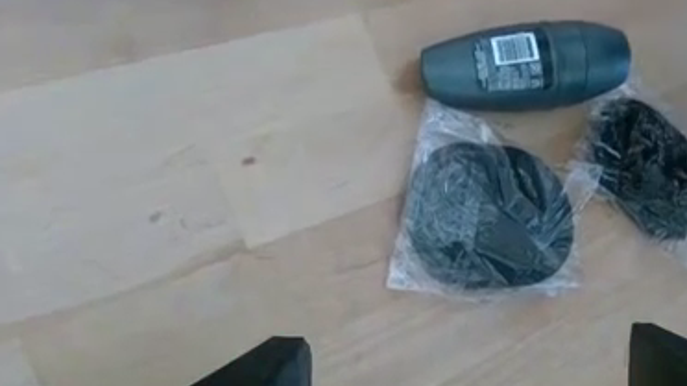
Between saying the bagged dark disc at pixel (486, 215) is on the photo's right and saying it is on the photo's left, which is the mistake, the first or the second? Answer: the second
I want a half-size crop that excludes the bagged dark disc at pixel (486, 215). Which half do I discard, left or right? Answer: right
